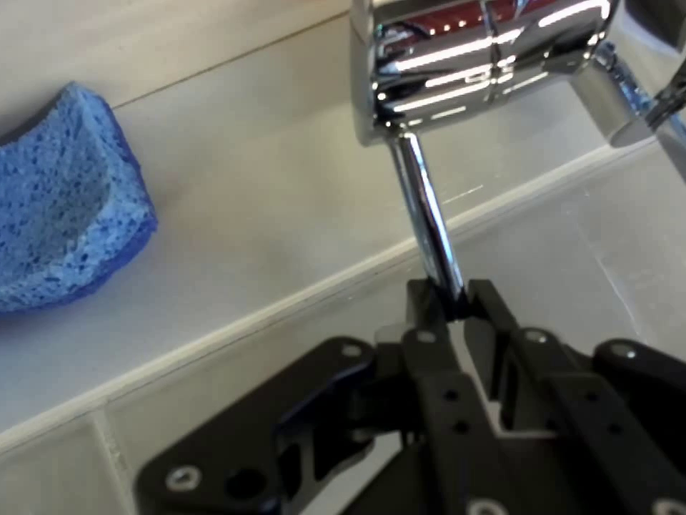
depth from camera for the blue sponge @ (27, 222) 174 millimetres
In this picture, how far from the camera is the spot at (16, 389)? 187 millimetres
Tell me if the spot at (589, 345) is beyond 110 millimetres from the camera. (Y/N) Y
what's the real distance the spot at (16, 389) to the blue sponge @ (27, 222) 60 millimetres
Give the depth of the spot at (111, 491) relative to the camera. 188 millimetres
If I drew a straight line from the spot at (556, 365) to the spot at (111, 491), how long would it be? 161 millimetres
Guess how far the spot at (516, 258) is from the lens. 209 millimetres
Straight-line distance, the spot at (297, 216) to the spot at (539, 224)? 98 millimetres
